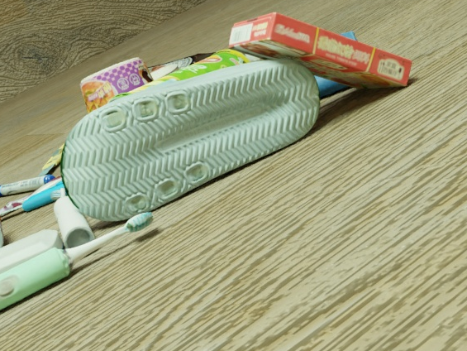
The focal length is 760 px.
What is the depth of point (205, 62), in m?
1.13
